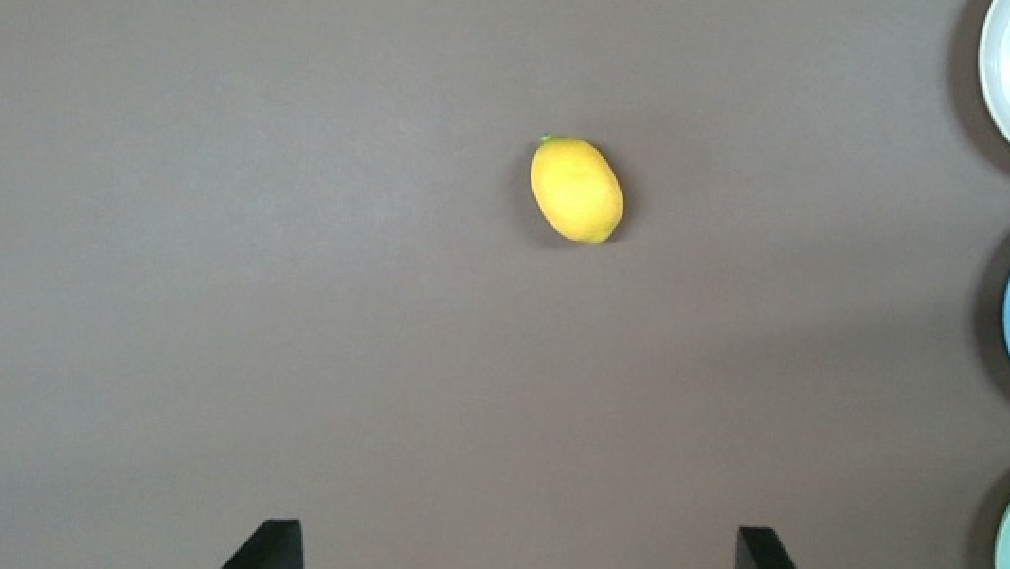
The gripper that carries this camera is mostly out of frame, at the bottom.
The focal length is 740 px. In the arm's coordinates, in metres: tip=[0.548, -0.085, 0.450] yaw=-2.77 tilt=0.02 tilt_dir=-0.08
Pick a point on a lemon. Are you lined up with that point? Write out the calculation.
Lemon: pixel (575, 186)
Where the gripper would land: (567, 317)
Gap right in the picture ≈ 0.009 m
Gap up in the picture ≈ 0.106 m
Picture right, in the arm's axes = (cos(yaw), sin(yaw)) = (cos(-2.77), sin(-2.77)) = (-0.932, -0.363)
Picture up, in the arm's axes = (-sin(yaw), cos(yaw)) = (0.363, -0.932)
Move = gap right × picture right + gap up × picture up = 0.009 × (-0.932, -0.363) + 0.106 × (0.363, -0.932) = (0.030, -0.102) m
New position = tip + move = (0.548, -0.085) + (0.030, -0.102) = (0.578, -0.187) m
Length of the move = √(0.030² + (-0.102)²) = 0.106 m
Lined up (within 0.02 m)? 0.106 ≥ 0.02, so no
